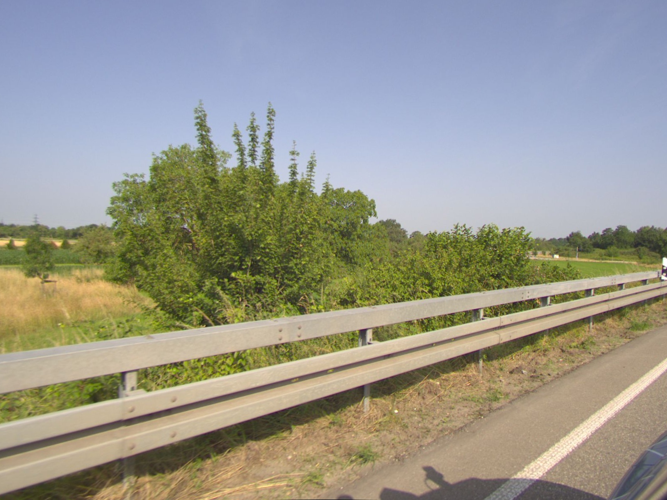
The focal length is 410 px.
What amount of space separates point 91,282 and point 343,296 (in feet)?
83.1

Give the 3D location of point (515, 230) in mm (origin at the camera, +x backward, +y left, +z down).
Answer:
(-13394, -5855, -602)

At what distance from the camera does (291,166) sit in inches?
256

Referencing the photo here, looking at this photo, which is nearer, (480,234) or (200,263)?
(200,263)

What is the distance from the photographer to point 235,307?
6.50 m

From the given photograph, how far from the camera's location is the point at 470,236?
13.4m

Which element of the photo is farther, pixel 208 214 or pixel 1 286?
pixel 1 286

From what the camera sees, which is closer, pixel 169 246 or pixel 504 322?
pixel 169 246

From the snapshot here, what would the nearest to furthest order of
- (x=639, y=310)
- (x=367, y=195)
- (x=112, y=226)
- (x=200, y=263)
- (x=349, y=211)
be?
(x=200, y=263) < (x=639, y=310) < (x=112, y=226) < (x=349, y=211) < (x=367, y=195)

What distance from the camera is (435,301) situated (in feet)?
31.5

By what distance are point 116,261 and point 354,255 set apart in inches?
1439

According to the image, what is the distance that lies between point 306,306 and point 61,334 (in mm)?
16728

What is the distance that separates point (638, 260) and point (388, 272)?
1468 centimetres

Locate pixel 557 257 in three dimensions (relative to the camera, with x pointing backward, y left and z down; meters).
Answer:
(-13.49, -7.26, 0.23)

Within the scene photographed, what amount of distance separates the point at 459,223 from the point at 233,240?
364 inches

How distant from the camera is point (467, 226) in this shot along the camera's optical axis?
13300 millimetres

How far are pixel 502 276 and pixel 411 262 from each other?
2946 mm

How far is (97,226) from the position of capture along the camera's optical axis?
218 ft

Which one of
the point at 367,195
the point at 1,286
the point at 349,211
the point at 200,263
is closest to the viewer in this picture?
the point at 200,263

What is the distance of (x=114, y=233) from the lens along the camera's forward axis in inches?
1177

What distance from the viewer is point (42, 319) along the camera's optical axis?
19390 mm

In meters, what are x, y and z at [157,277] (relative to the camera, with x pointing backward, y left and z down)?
(-7.10, 3.03, 0.45)

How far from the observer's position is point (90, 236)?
65344 mm
